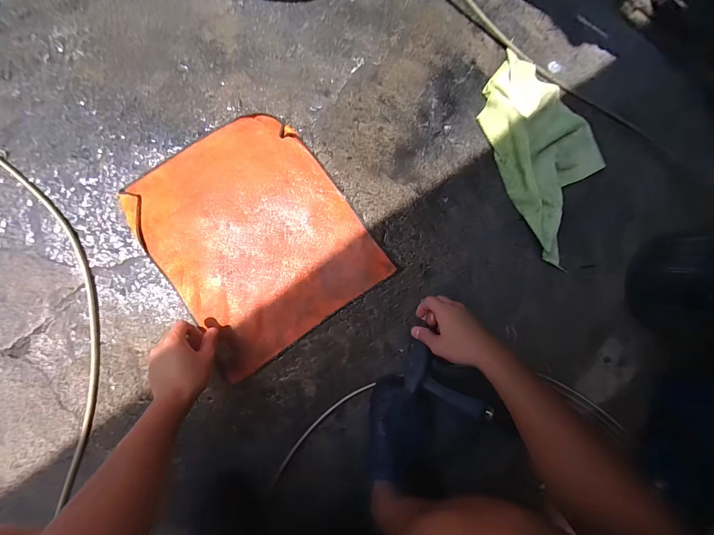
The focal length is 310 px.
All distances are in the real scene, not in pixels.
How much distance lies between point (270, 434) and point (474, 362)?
0.412 m

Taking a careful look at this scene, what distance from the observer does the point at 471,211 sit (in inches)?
25.25

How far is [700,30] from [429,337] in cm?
98.6

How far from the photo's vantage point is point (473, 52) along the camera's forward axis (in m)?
0.672

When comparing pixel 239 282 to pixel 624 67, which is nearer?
pixel 239 282

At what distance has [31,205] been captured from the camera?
0.539m

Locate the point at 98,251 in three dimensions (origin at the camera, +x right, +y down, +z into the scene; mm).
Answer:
(-463, -29, 555)

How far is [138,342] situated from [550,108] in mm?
952

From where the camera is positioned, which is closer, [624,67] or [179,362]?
[179,362]

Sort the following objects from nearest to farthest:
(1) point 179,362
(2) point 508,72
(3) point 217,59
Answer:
1. (1) point 179,362
2. (3) point 217,59
3. (2) point 508,72

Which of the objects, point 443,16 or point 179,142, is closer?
point 179,142

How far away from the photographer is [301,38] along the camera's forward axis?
2.037ft

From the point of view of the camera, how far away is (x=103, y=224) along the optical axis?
557 mm

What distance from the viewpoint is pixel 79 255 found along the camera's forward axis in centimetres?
54.8

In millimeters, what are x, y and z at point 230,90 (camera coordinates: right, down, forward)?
(-246, -343, 600)

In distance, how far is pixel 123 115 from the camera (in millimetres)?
574

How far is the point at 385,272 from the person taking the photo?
0.611 metres

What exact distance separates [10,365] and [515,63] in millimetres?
1141

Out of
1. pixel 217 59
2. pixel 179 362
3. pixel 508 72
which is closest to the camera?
pixel 179 362

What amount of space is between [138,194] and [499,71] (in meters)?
0.770

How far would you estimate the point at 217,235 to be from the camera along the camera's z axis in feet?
1.903

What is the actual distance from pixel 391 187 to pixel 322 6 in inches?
15.80

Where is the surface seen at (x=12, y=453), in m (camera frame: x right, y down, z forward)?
(-0.599, 0.322, 0.537)
